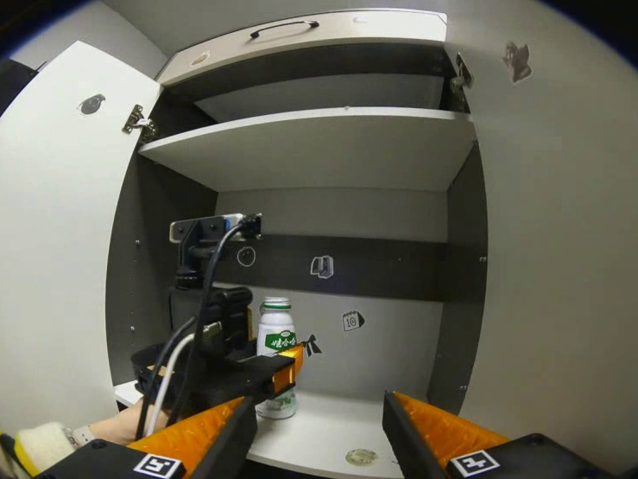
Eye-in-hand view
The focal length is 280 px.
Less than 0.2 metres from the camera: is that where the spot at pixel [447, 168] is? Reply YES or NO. NO
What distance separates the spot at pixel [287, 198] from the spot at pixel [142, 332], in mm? 402
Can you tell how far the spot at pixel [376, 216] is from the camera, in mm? 504
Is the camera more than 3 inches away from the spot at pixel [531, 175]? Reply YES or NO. YES
